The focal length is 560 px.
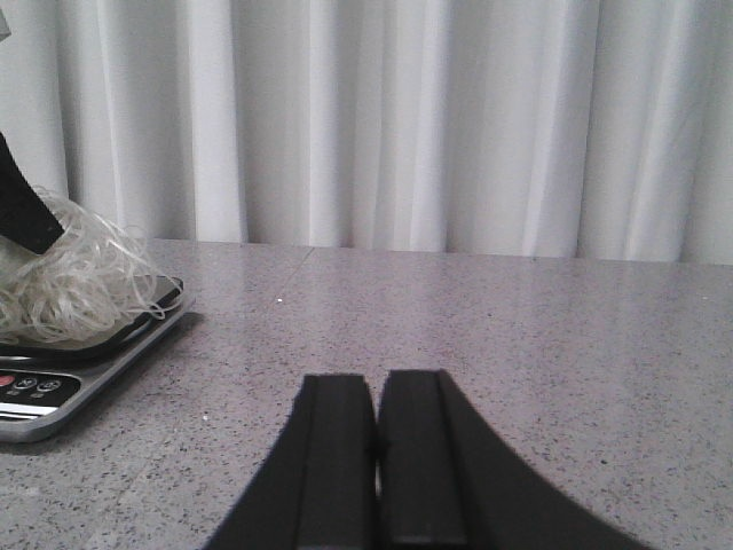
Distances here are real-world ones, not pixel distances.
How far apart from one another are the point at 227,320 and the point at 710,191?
0.590 meters

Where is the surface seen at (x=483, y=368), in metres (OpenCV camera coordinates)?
(0.088, 0.077, 0.410)

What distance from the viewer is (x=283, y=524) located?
0.066m

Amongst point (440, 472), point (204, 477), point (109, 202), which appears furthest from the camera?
point (109, 202)

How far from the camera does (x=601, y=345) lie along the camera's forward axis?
45.6 centimetres

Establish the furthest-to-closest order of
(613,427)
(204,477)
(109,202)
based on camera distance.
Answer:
(109,202), (613,427), (204,477)

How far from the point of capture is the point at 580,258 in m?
0.718

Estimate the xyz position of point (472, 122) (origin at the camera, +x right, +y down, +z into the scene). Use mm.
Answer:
(134, -171, 691)

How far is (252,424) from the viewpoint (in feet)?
1.091

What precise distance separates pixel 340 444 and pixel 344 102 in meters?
0.649

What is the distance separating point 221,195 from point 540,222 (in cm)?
40.6

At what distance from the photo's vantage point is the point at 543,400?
36.9 centimetres

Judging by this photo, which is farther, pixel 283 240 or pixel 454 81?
pixel 283 240

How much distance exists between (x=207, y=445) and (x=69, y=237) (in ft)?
0.531

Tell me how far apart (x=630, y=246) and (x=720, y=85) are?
8.14 inches

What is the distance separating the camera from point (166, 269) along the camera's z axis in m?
0.618

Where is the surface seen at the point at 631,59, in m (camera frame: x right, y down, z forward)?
(0.308, -0.233, 0.654)

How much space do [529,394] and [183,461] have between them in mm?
219

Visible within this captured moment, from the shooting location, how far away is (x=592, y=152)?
690 millimetres

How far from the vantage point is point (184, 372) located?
391 mm

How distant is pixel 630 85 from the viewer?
2.174 ft

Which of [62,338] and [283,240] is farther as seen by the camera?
[283,240]

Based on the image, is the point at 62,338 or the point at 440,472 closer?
the point at 440,472
